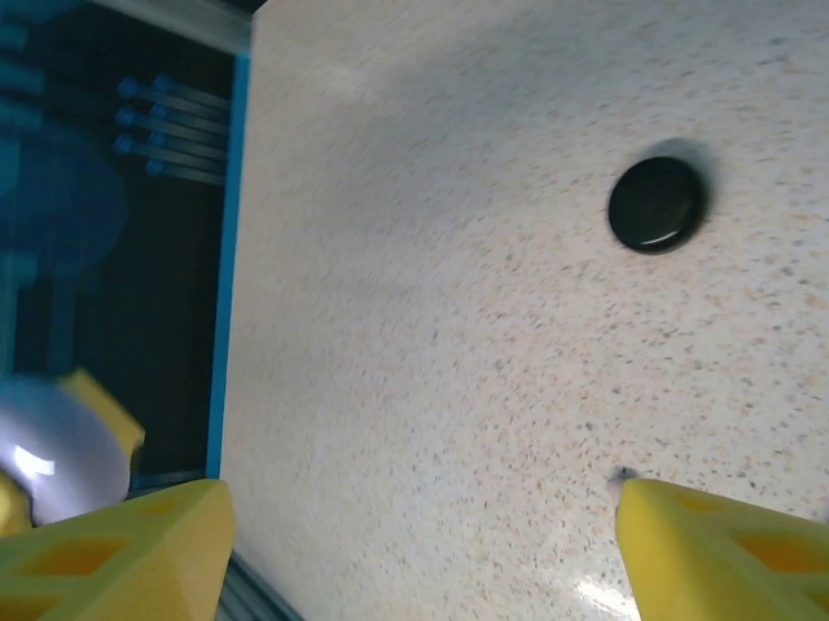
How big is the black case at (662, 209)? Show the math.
Physical size ≈ 4.7 cm
Opposite edges: (625, 172), (690, 237)
Apparent size = √((690 − 625)² + (237 − 172)²) = 92 px
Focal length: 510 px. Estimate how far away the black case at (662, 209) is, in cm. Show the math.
Depth = focal length × physical size / apparent size = 510 × 4.7 / 92 = 26.1 cm
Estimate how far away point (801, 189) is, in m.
0.22
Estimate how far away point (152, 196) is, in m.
0.68
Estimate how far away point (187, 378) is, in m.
0.72
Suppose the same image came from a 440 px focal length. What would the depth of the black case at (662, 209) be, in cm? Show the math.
Depth = focal length × physical size / apparent size = 440 × 4.7 / 92 = 22.5 cm
